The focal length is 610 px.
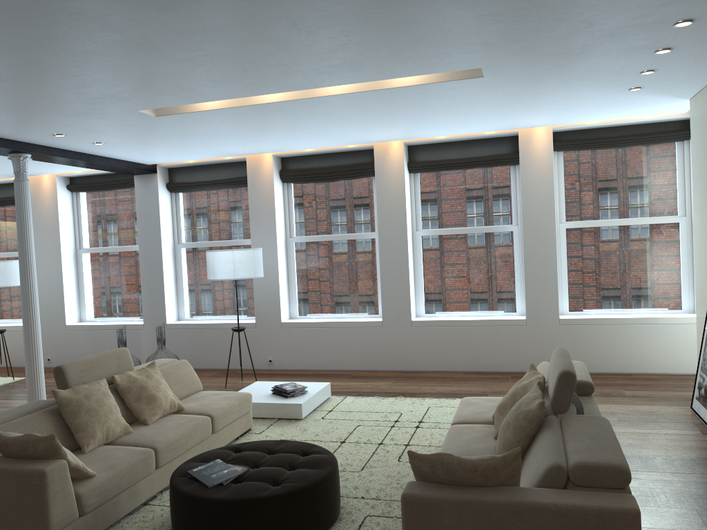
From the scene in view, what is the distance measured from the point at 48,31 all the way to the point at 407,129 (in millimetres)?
4276

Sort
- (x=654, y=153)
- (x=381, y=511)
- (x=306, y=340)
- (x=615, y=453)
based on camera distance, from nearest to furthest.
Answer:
1. (x=615, y=453)
2. (x=381, y=511)
3. (x=654, y=153)
4. (x=306, y=340)

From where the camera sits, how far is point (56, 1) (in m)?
3.02

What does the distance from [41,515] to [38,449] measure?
13.7 inches

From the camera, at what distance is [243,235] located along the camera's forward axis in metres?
9.05

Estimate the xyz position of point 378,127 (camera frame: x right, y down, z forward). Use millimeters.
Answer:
(279, -1527, 6790)

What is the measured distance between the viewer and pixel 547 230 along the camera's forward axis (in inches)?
296

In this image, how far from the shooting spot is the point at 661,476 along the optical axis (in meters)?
4.26

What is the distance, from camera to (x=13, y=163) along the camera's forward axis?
6757 millimetres

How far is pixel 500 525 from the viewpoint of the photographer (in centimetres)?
264

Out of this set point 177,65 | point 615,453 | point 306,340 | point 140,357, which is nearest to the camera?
point 615,453

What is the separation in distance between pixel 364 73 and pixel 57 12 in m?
2.16

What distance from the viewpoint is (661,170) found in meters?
7.47

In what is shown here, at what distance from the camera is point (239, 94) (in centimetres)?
505

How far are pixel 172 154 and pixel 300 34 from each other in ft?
15.5

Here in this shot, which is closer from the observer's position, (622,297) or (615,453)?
(615,453)

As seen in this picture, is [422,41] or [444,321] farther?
[444,321]

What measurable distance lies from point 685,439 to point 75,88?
18.2 feet

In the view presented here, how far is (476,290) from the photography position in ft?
26.6

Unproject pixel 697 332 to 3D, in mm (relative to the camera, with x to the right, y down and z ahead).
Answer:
(3481, 681, 6193)

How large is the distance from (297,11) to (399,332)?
17.6 feet

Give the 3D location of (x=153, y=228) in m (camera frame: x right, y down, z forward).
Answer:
(-2.95, -0.53, 9.03)

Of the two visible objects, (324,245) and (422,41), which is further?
(324,245)
